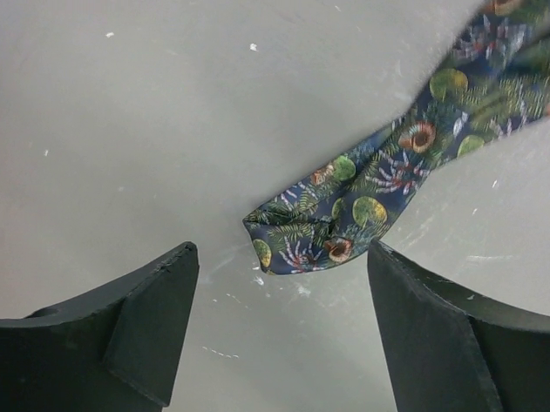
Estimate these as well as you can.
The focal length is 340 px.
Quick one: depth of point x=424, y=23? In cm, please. Looks like 20.9 centimetres.
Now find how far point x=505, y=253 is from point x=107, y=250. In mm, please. Around 292 millimetres, point to point.
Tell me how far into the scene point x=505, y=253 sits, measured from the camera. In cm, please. Approximately 22.4 centimetres.
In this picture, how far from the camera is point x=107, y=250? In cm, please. It's 27.2 centimetres away.
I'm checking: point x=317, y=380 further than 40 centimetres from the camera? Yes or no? No.
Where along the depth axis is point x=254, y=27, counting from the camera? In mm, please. Maybe 226 millimetres.
